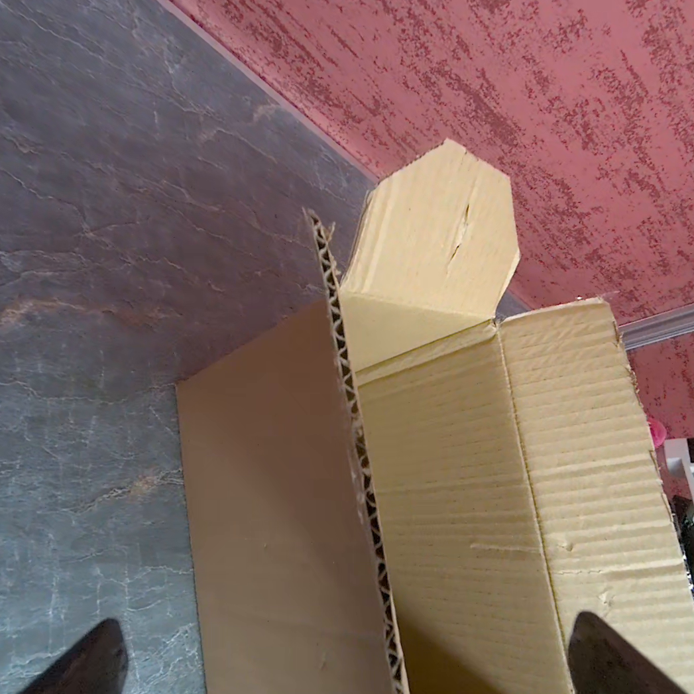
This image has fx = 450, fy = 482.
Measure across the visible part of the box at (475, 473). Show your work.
True span ≈ 26.5 cm
Opposite edges: (193, 547), (647, 429)
Span in pixels = √((647 - 193)² + (547 - 429)²) = 469 px
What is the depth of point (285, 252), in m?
0.391
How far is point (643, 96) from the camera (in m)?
0.425
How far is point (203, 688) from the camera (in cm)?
27.0
